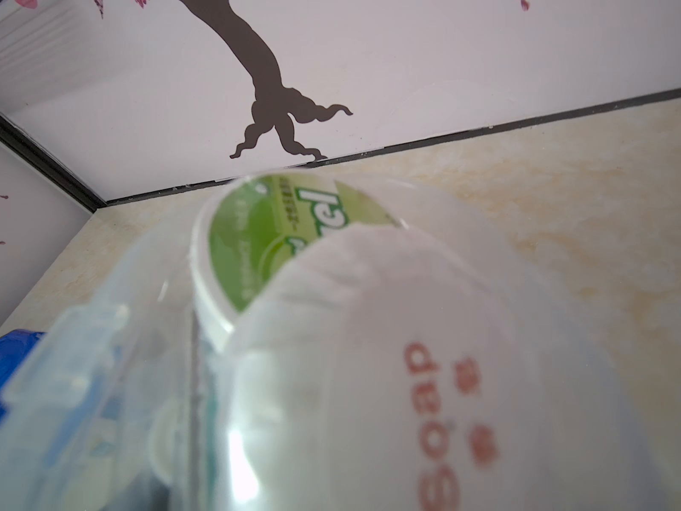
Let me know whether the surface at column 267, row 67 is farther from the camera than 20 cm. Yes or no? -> Yes.
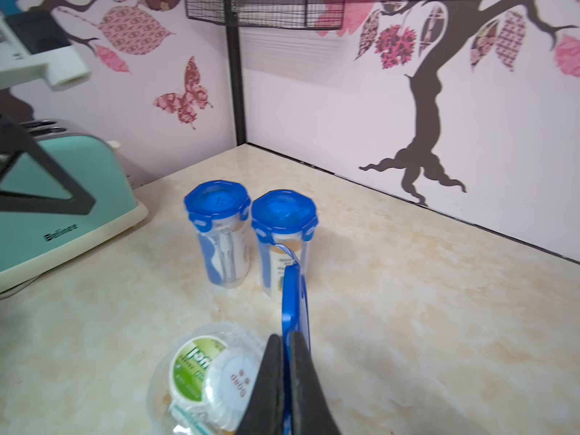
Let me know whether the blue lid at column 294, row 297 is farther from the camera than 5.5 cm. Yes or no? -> Yes.
